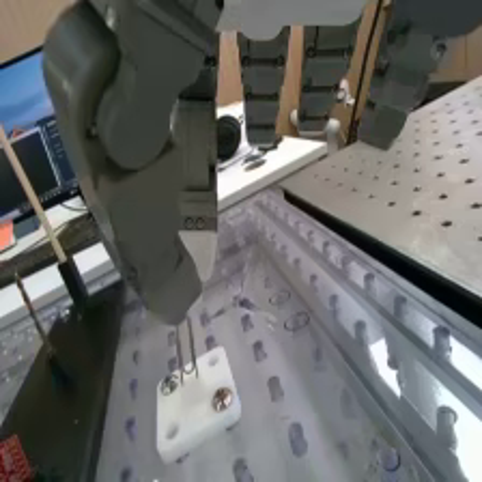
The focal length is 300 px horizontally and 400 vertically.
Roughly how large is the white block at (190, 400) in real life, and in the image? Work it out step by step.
Actual size ≈ 3.8 cm
Edges: (174, 373), (212, 436)
Apparent size = √((212 − 174)² + (436 − 373)²) = 74 px
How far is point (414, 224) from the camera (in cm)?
20.4
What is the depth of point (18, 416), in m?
0.179
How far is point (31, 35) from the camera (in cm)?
215.6
